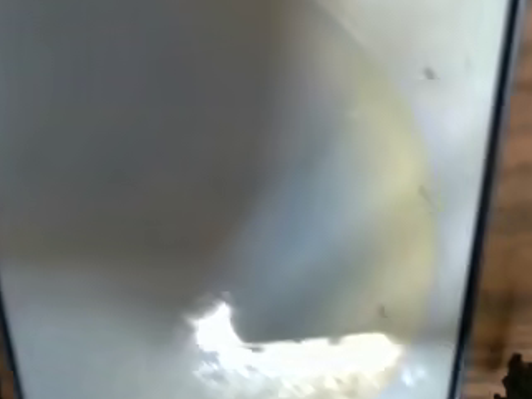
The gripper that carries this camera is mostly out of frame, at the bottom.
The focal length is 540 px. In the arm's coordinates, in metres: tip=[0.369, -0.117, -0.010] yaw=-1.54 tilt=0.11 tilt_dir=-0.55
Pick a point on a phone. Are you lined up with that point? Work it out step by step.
Phone: pixel (227, 53)
Spot straight below the gripper: (247, 374)
Gap right in the image ~ -0.003 m
Gap up in the image ~ 0.057 m
Image right, in the arm's axes = (cos(yaw), sin(yaw)) = (cos(-1.54), sin(-1.54)) = (0.031, -1.000)
Image up, in the arm's axes = (-sin(yaw), cos(yaw)) = (1.000, 0.031)
Move = gap right * image right + gap up * image up = -0.003 * (0.031, -1.000) + 0.057 * (1.000, 0.031) = (0.057, 0.005) m
New position = tip + move = (0.369, -0.117) + (0.057, 0.005) = (0.426, -0.112) m
Length of the move = sqrt(0.057**2 + 0.005**2) = 0.057 m
Lined up (within 0.02 m)? 0.057 >= 0.02, so no
